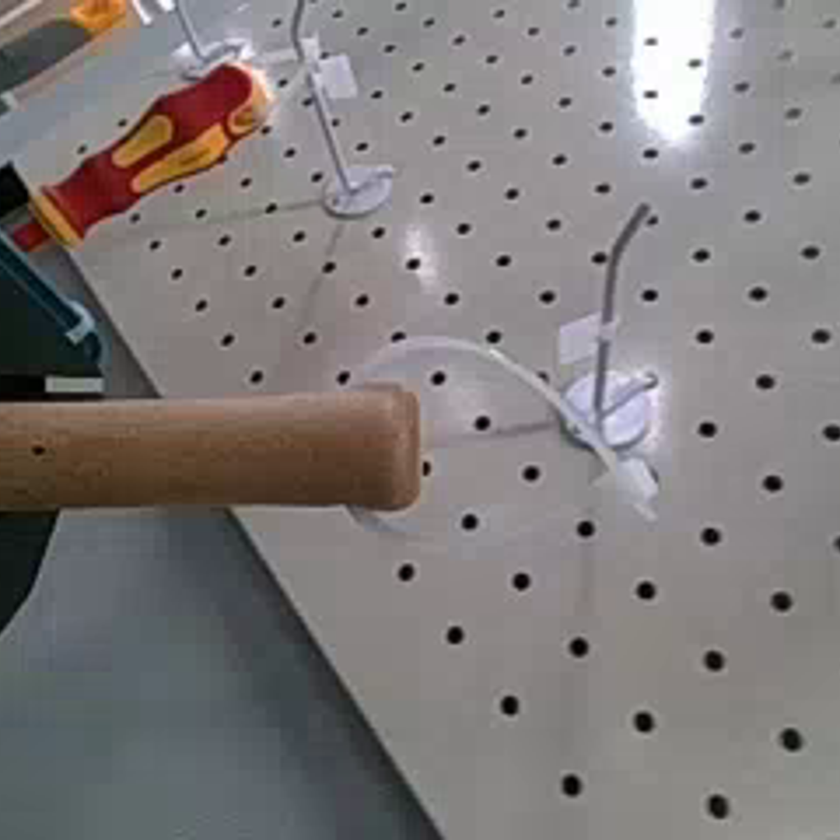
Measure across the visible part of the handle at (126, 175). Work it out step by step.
Physical size: about 9.7 cm
Opposite edges: (53, 232), (256, 77)
Size in pixels = sqrt((256 - 53)^2 + (232 - 77)^2) = 255 px
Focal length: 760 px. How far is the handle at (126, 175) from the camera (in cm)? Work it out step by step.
Distance = focal length * physical size / size in pixels = 760 * 9.7 / 255 = 28.9 cm
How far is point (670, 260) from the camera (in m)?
0.311
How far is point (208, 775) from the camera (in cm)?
27.7
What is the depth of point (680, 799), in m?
0.216
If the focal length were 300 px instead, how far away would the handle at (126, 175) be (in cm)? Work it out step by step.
Distance = focal length * physical size / size in pixels = 300 * 9.7 / 255 = 11.4 cm
